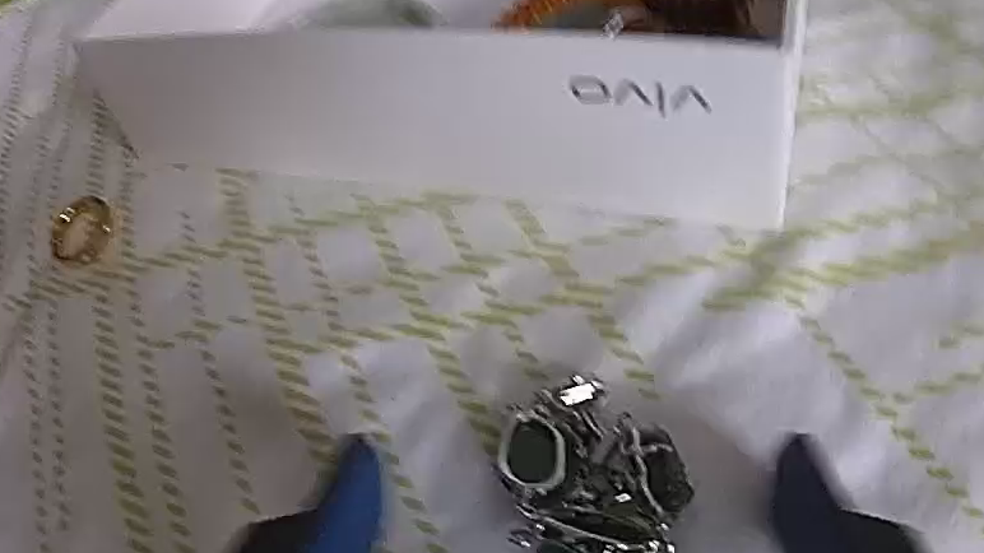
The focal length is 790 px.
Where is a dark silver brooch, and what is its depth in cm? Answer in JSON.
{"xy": [599, 489], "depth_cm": 11.7}
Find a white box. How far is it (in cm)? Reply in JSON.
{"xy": [196, 57], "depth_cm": 16.8}
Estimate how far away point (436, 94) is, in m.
0.157
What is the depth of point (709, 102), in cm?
14.0
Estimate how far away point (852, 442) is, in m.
0.128
